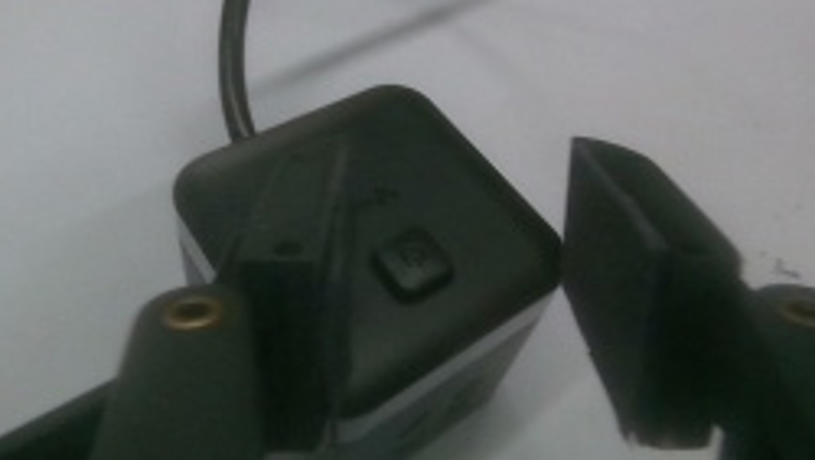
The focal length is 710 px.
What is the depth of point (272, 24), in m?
0.251
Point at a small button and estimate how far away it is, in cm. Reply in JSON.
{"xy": [409, 262], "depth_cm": 12.5}
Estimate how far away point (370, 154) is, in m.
0.142
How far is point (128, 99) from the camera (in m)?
0.219
